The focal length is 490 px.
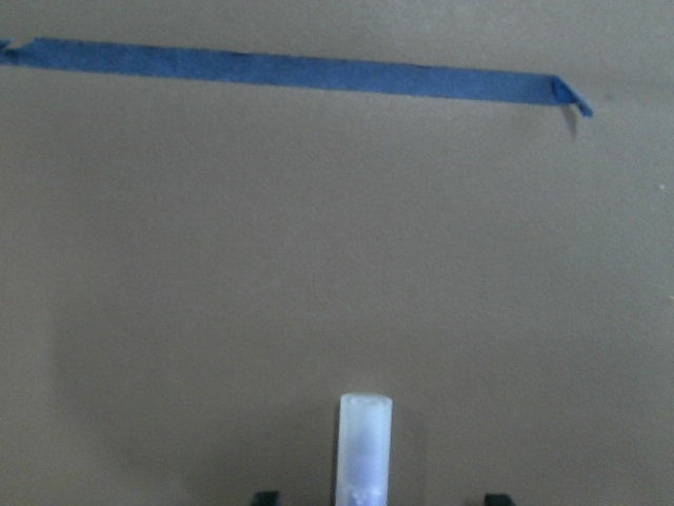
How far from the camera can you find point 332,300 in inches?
6.15

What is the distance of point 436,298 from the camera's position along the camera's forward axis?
15.7cm

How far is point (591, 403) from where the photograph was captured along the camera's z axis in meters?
0.157

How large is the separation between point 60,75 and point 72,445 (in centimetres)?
11.8

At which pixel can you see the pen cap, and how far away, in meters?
(365, 448), 0.146 meters

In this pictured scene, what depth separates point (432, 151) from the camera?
0.158 metres

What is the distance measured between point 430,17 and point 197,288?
11.6 centimetres

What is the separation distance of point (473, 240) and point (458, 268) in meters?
0.010

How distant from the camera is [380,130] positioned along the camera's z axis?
15.8 cm

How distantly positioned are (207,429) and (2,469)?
0.066 m

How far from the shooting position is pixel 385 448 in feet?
0.486

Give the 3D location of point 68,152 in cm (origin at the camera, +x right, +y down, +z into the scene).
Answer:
(-8.6, -3.2, 15.6)

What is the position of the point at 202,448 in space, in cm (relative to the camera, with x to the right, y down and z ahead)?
(-4.3, 6.3, 15.5)

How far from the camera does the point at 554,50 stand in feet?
0.522

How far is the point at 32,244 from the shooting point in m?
0.155
